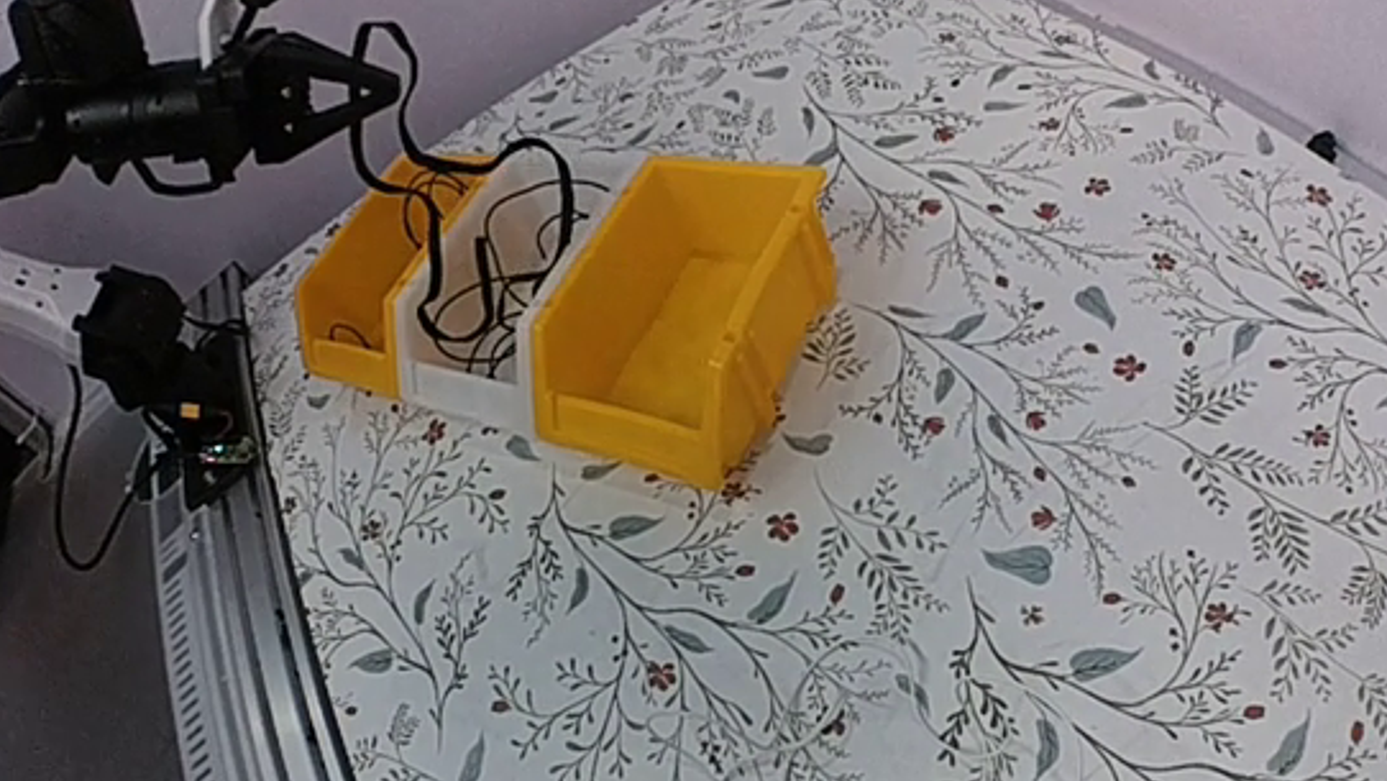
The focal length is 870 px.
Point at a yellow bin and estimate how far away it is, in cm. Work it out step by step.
Pixel: (669, 336)
Endpoints: (613, 457), (752, 168)
Size in pixels = sqrt((752 - 613)^2 + (457 - 168)^2) = 321 px
Physical size ≈ 18.1 cm
Depth = focal length * physical size / size in pixels = 870 * 18.1 / 321 = 49.1 cm
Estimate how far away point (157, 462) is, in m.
0.65
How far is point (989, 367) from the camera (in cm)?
45.4
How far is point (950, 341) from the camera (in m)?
0.47
